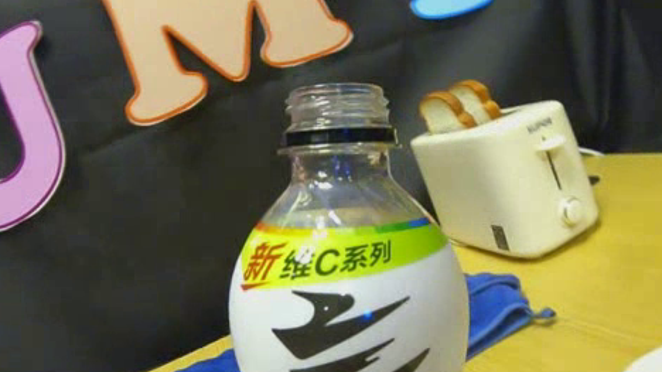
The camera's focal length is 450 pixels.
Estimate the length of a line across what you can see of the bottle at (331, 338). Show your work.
Real size: about 4.7 cm
Edges: (232, 338), (466, 338)
Apparent size = 466 - 232 = 234 px
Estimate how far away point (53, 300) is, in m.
0.555
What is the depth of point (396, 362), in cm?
7.9
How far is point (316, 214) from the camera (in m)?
0.086
